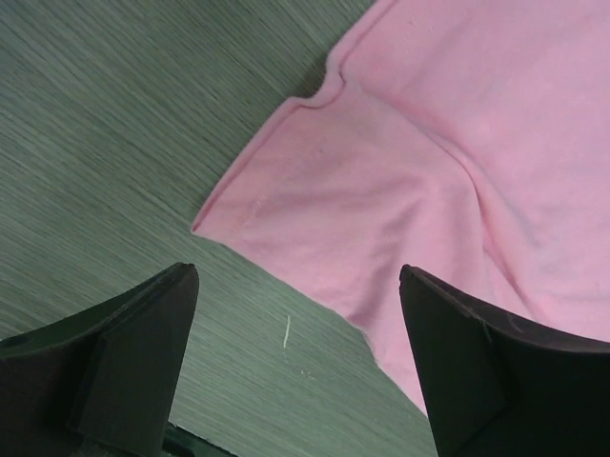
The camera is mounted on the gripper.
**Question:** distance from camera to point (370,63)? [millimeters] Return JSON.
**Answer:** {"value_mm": 184}

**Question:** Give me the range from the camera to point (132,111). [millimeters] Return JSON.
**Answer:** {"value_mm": 176}

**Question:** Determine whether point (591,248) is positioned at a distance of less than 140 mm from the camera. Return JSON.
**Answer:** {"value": false}

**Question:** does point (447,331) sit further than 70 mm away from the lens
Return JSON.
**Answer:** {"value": true}

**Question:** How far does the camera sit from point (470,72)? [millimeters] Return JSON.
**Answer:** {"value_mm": 193}

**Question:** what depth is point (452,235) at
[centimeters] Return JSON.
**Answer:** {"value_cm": 22.6}

